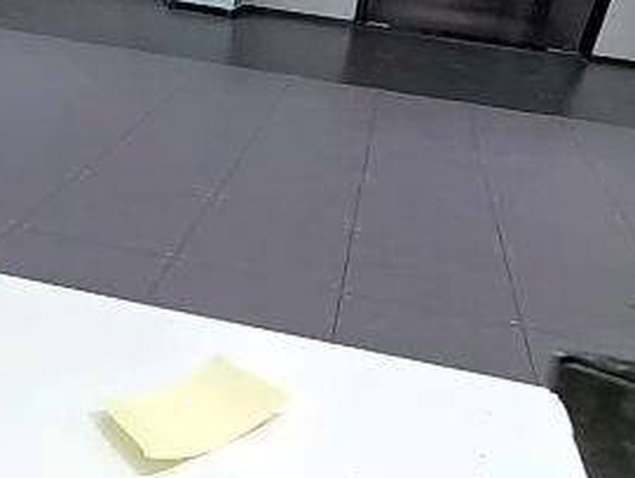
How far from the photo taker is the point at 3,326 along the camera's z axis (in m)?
0.402

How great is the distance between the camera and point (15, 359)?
1.224 feet

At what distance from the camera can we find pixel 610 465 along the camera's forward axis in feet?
0.278

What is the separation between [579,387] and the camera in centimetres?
9.1

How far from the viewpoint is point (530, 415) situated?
40.0 cm

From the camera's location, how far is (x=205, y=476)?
0.312 meters

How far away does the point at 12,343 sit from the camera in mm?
388

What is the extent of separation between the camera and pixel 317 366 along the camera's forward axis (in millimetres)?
415
